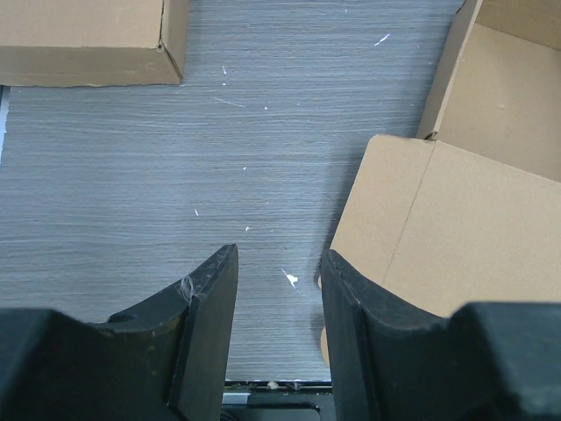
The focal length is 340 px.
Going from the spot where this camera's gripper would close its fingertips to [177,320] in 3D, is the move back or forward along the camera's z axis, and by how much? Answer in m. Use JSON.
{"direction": "back", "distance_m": 0.078}

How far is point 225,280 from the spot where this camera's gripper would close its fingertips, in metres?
0.04

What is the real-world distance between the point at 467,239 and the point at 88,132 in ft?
1.31

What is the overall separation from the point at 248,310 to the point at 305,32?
31.8 centimetres

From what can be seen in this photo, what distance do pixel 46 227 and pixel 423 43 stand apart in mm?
466

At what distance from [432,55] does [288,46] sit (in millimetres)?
166

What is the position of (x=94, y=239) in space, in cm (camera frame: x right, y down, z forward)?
(-19.6, 2.8, 35.8)

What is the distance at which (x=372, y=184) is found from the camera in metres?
0.32

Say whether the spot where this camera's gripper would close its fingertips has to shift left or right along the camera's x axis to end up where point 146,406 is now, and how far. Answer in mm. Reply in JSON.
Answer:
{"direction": "left", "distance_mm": 22}

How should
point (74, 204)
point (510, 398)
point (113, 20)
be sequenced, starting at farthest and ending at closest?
point (74, 204) > point (113, 20) > point (510, 398)

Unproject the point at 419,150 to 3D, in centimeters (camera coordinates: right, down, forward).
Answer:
(12.5, -5.6, 31.0)

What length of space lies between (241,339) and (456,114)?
0.33 meters

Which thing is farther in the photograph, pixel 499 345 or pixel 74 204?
pixel 74 204

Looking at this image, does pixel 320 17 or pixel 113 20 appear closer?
pixel 113 20

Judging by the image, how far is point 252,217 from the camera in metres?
0.36

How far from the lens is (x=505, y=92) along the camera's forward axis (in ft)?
1.26

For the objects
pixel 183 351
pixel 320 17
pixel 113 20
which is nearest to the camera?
pixel 183 351

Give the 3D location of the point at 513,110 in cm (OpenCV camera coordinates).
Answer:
(25.9, -11.4, 38.0)

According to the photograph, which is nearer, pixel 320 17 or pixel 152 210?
pixel 152 210

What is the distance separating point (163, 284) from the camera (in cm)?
35.1

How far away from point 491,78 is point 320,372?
37.2 cm

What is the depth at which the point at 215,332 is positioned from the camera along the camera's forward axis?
10.1cm

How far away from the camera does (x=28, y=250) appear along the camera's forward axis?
357 millimetres

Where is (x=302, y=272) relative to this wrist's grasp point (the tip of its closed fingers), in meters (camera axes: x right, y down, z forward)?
(0.024, 0.044, 0.202)

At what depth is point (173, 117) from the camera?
381 millimetres

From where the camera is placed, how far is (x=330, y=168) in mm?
370

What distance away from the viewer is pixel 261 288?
350mm
